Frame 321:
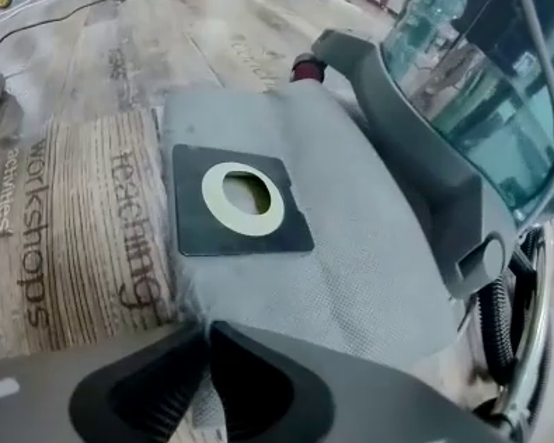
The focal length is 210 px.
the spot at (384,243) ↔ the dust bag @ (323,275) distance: 6.5 cm.
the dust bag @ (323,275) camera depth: 16.1 cm.
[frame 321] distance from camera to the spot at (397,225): 19.1 cm.
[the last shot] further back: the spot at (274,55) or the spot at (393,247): The spot at (274,55).
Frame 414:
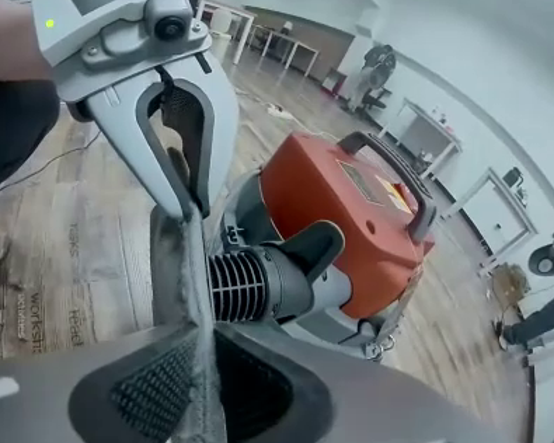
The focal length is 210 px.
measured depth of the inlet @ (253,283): 14.4 cm.
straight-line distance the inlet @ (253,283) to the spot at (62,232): 58.4 cm.
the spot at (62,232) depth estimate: 37.2 cm.
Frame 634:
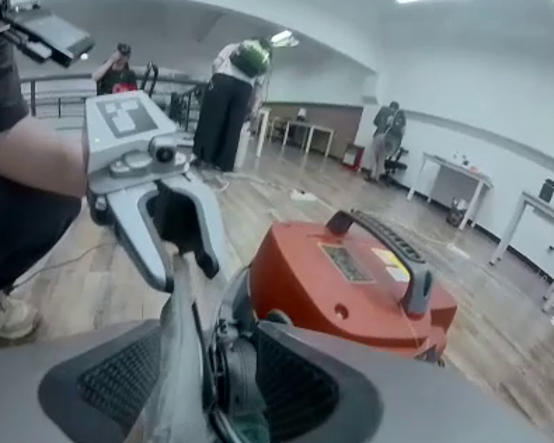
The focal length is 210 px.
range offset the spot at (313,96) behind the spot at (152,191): 529.3 cm.
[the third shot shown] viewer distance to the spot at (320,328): 15.4 cm.
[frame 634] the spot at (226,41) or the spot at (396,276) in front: The spot at (396,276).
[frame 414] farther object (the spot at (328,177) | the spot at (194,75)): The spot at (328,177).
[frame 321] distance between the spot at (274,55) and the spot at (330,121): 22.9 cm.
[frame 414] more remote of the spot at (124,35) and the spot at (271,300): The spot at (271,300).
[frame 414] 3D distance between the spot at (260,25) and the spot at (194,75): 681.5 cm.
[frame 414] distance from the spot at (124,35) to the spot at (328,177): 18.2 cm.
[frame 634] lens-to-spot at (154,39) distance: 374.0 cm.
